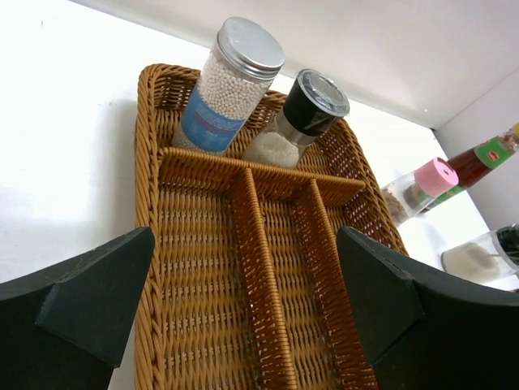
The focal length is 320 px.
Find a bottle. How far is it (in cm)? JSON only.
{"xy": [411, 192], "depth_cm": 44.5}
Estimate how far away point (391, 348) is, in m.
0.092
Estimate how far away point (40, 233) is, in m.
0.255
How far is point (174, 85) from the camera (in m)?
0.355
